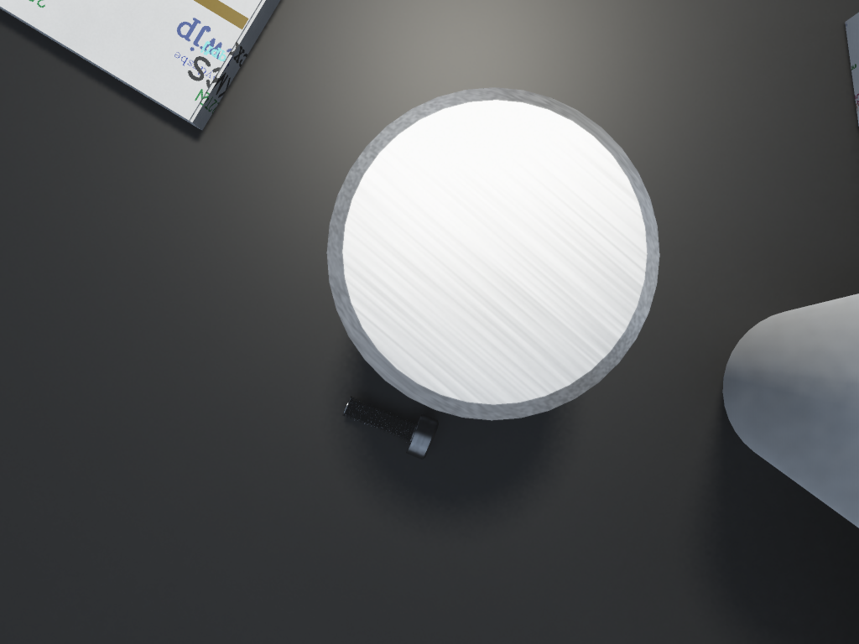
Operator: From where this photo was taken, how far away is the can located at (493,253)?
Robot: Its depth is about 0.157 metres.
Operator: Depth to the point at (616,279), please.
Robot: The depth is 0.157 metres.
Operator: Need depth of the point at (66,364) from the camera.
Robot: The camera is 0.268 metres from the point at (66,364).
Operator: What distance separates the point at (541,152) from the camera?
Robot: 0.157 metres or so.
